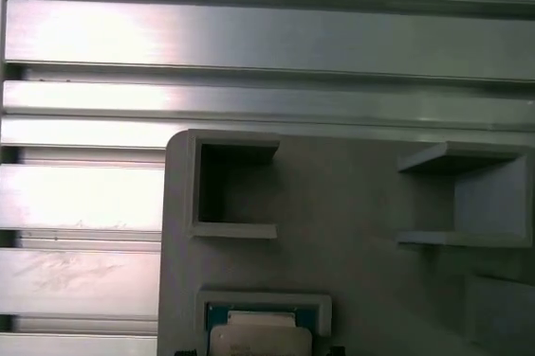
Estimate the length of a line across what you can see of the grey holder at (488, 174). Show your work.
True span ≈ 3.8 cm
Opposite edges: (464, 143), (464, 245)
Span in the image = 245 - 143 = 102 px
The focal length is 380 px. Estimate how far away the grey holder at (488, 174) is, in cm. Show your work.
Distance = focal length × true span / span in the image = 380 × 3.8 / 102 = 14.2 cm
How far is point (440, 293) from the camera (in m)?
0.174
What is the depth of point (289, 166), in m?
0.174
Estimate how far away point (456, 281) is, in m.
0.174
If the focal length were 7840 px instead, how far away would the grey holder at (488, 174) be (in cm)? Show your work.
Distance = focal length × true span / span in the image = 7840 × 3.8 / 102 = 292.1 cm
